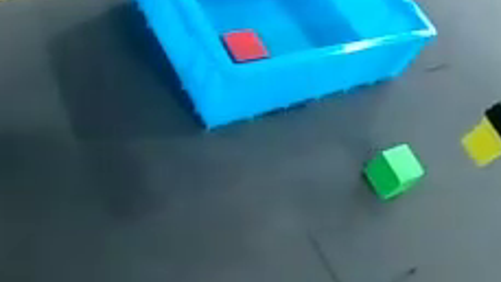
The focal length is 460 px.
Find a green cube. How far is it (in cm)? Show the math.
Pixel: (392, 169)
Opposite edges: (368, 187), (416, 155)
Span in the image = √((416 − 368)² + (187 − 155)²) = 58 px
Actual span ≈ 4.5 cm
Depth = focal length × actual span ÷ span in the image = 460 × 4.5 ÷ 58 = 35.7 cm
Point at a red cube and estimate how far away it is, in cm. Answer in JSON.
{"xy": [243, 44], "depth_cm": 34.7}
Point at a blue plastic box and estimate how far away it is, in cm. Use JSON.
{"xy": [202, 95], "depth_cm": 32.2}
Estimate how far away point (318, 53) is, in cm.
31.3
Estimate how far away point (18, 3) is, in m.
0.34
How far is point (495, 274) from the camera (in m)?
0.36
